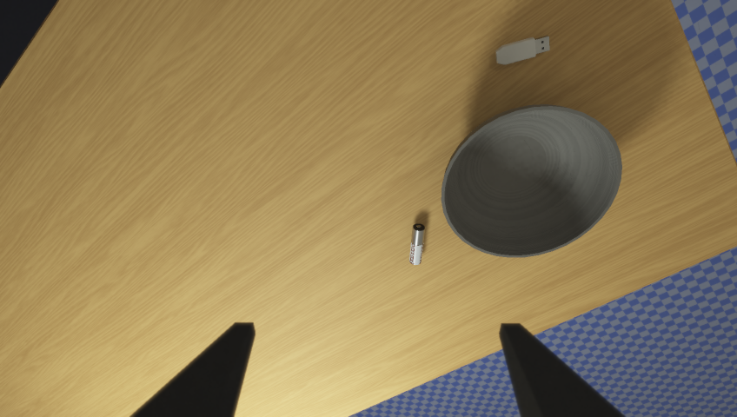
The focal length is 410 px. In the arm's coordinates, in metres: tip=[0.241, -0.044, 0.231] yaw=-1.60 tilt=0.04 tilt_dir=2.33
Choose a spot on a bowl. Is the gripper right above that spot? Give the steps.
Bowl: at (530, 181)
Spot straight below the gripper: (384, 80)
Offset right in the image ≈ 0.151 m
Offset up in the image ≈ -0.103 m
Image right, in the arm's axes = (cos(yaw), sin(yaw)) = (cos(-1.60), sin(-1.60)) = (-0.029, -1.000)
Image up, in the arm's axes = (-sin(yaw), cos(yaw)) = (1.000, -0.029)
Move = offset right × image right + offset up × image up = 0.151 × (-0.029, -1.000) + (-0.103) × (1.000, -0.029) = (-0.107, -0.148) m
New position = tip + move = (0.241, -0.044) + (-0.107, -0.148) = (0.134, -0.192) m
Distance to move = √((-0.107)² + (-0.148)²) = 0.183 m
Lined up (within 0.02 m)? 0.183 ≥ 0.02, so no
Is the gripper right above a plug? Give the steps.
Plug: at (521, 49)
Spot straight below the gripper: (384, 80)
Offset right in the image ≈ 0.117 m
Offset up in the image ≈ 0.027 m
Image right, in the arm's axes = (cos(yaw), sin(yaw)) = (cos(-1.60), sin(-1.60)) = (-0.029, -1.000)
Image up, in the arm's axes = (-sin(yaw), cos(yaw)) = (1.000, -0.029)
Move = offset right × image right + offset up × image up = 0.117 × (-0.029, -1.000) + 0.027 × (1.000, -0.029) = (0.024, -0.118) m
New position = tip + move = (0.241, -0.044) + (0.024, -0.118) = (0.265, -0.162) m
Distance to move = √(0.024² + (-0.118)²) = 0.120 m
Lined up (within 0.02 m)? 0.120 ≥ 0.02, so no
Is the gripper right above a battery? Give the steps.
Battery: at (416, 243)
Spot straight below the gripper: (384, 80)
Offset right in the image ≈ 0.037 m
Offset up in the image ≈ -0.178 m
Image right, in the arm's axes = (cos(yaw), sin(yaw)) = (cos(-1.60), sin(-1.60)) = (-0.029, -1.000)
Image up, in the arm's axes = (-sin(yaw), cos(yaw)) = (1.000, -0.029)
Move = offset right × image right + offset up × image up = 0.037 × (-0.029, -1.000) + (-0.178) × (1.000, -0.029) = (-0.179, -0.032) m
New position = tip + move = (0.241, -0.044) + (-0.179, -0.032) = (0.062, -0.076) m
Distance to move = √((-0.179)² + (-0.032)²) = 0.182 m
Lined up (within 0.02 m)? 0.182 ≥ 0.02, so no
